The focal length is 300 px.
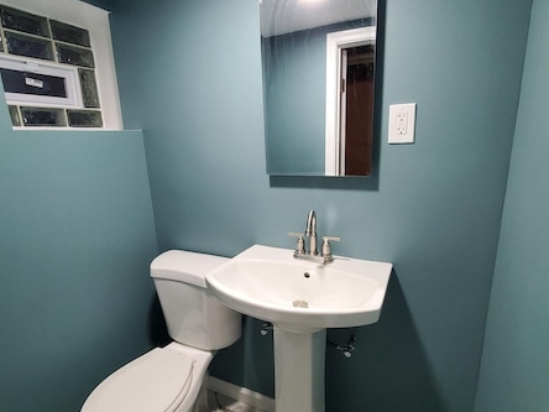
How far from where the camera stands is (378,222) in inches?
42.8

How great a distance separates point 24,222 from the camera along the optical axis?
3.60ft

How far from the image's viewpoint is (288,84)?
113 cm

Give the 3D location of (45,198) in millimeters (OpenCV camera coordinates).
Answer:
(-860, -30, 1153)

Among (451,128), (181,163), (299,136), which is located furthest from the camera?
(181,163)

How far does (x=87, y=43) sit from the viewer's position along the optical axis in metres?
1.49

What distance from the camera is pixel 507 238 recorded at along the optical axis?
862 millimetres

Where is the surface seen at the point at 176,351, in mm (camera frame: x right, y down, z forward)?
(-430, 640, 1346)

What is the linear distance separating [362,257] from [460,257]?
32cm

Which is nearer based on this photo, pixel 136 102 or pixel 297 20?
pixel 297 20

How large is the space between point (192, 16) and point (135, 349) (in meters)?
1.59

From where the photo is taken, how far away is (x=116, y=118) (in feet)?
5.05

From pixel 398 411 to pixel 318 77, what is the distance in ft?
4.43

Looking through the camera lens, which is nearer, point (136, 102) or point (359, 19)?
point (359, 19)

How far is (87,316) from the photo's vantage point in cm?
133

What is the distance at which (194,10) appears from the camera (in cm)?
122

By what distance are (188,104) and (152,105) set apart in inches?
8.4

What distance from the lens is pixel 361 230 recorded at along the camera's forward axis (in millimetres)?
1122

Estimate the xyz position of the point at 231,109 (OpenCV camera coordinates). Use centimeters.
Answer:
(-17, -40, 125)

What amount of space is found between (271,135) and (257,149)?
85 mm

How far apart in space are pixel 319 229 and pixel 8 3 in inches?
60.8

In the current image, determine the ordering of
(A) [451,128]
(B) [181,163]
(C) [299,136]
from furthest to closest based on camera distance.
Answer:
(B) [181,163] > (C) [299,136] > (A) [451,128]
